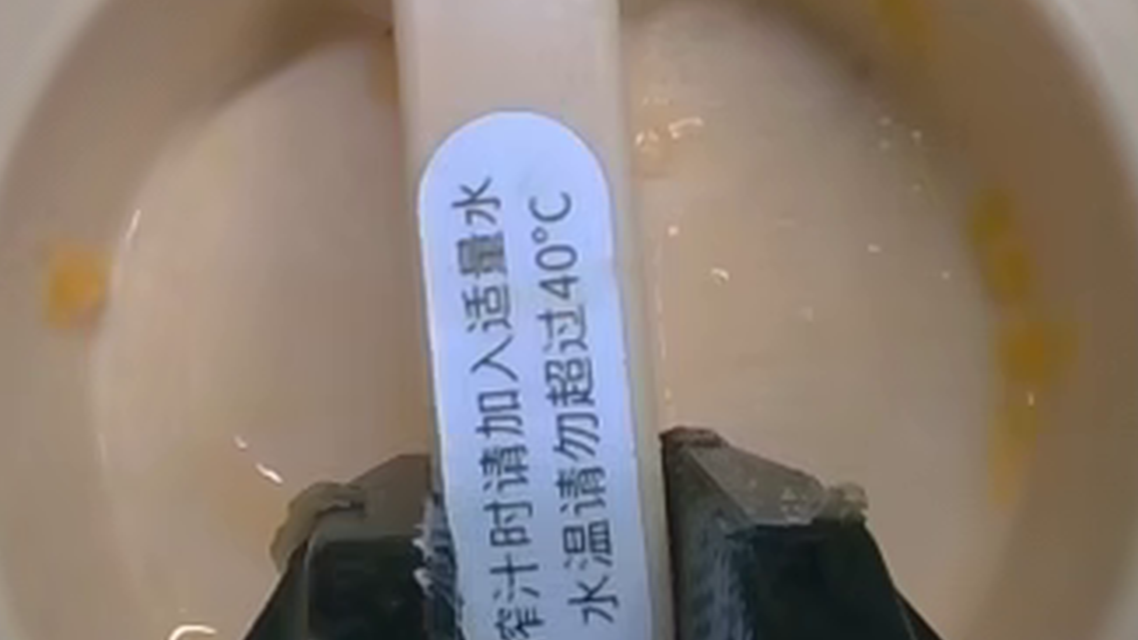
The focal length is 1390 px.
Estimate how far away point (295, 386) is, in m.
0.127
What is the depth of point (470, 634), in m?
0.093
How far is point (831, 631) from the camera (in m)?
0.074
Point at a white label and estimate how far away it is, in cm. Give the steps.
Location: (516, 218)
Edges: (438, 426), (629, 409)
Apparent size = √((629 − 438)² + (426 − 409)²) = 192 px
Physical size ≈ 1.3 cm
Depth = focal length × physical size ÷ apparent size = 1390 × 1.3 ÷ 192 = 9.4 cm
